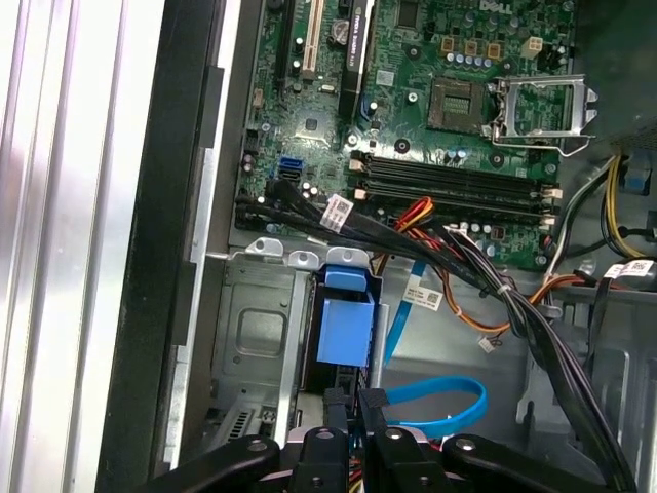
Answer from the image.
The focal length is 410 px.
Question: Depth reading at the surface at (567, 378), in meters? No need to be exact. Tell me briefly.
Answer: The surface at (567, 378) appears at a camera distance of 0.21 meters.

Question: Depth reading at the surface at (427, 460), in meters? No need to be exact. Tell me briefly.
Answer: The surface at (427, 460) appears at a camera distance of 0.10 meters.

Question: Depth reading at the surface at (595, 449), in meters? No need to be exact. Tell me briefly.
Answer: The surface at (595, 449) appears at a camera distance of 0.20 meters.

